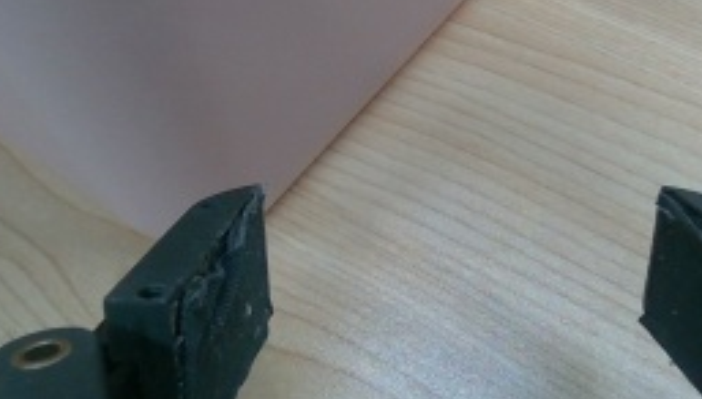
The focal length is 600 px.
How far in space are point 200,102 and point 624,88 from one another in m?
0.12

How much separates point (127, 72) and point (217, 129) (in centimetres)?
1.8

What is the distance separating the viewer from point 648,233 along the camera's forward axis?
0.458ft

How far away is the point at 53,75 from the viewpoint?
10.5 cm

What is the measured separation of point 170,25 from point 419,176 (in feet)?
0.27

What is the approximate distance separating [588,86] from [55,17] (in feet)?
0.45

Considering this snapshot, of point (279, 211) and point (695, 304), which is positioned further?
point (279, 211)

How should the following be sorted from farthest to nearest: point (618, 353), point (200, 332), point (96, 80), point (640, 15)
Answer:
point (640, 15) > point (618, 353) > point (96, 80) > point (200, 332)

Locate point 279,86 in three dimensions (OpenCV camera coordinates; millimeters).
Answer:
(-15, -24, 129)

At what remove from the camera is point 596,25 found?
0.584ft

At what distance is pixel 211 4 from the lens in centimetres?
10.3

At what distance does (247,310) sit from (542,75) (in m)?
0.12

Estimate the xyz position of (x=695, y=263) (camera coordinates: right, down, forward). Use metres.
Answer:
(0.048, 0.009, 0.079)

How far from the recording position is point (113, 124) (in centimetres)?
11.3

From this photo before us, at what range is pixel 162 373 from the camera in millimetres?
69

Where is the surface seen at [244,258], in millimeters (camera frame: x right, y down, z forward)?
(-16, 9, 91)

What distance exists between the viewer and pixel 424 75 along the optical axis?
6.81 inches

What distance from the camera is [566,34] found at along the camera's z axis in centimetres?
17.7

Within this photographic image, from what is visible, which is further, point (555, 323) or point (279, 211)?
point (279, 211)

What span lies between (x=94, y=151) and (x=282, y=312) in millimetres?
52

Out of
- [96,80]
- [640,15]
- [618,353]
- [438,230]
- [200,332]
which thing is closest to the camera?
[200,332]

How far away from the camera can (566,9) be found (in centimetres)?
18.3

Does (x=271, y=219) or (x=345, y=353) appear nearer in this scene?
(x=345, y=353)
